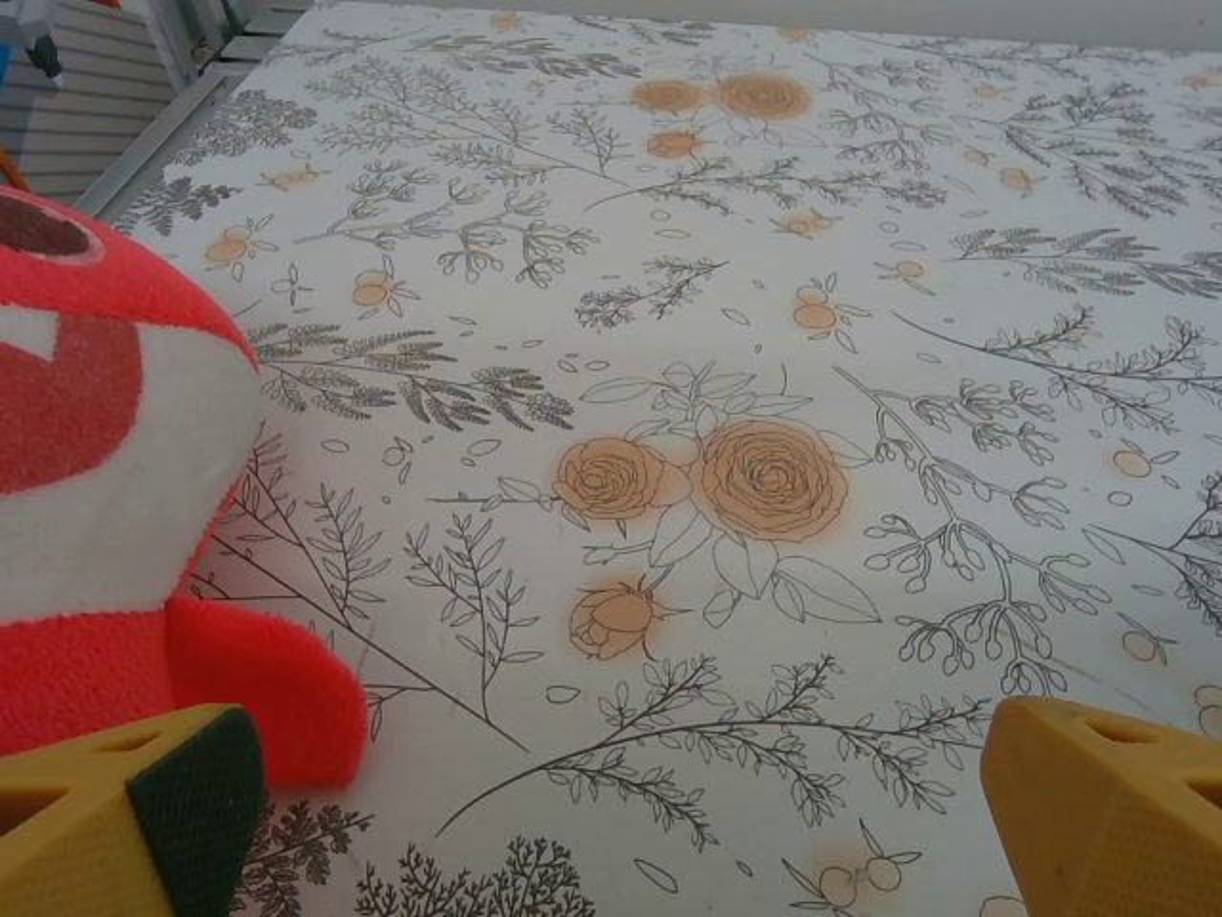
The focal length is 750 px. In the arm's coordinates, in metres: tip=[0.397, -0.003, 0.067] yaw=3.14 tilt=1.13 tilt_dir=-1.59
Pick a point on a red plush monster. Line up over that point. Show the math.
Red plush monster: pixel (115, 516)
Going straight down, the gripper lands at: (612, 852)
Gap right in the picture ≈ -0.082 m
Gap up in the picture ≈ 0.038 m
Picture right, in the arm's axes = (cos(yaw), sin(yaw)) = (cos(3.14), sin(3.14)) = (-1.000, 0.002)
Picture up, in the arm's axes = (-sin(yaw), cos(yaw)) = (-0.002, -1.000)
Move = gap right × picture right + gap up × picture up = -0.082 × (-1.000, 0.002) + 0.038 × (-0.002, -1.000) = (0.082, -0.038) m
Goal = tip + move = (0.397, -0.003) + (0.082, -0.038) = (0.479, -0.041) m
Length of the move = √(0.082² + (-0.038)²) = 0.090 m
Lined up to begin with (within 0.02 m)? 0.090 ≥ 0.02, so no
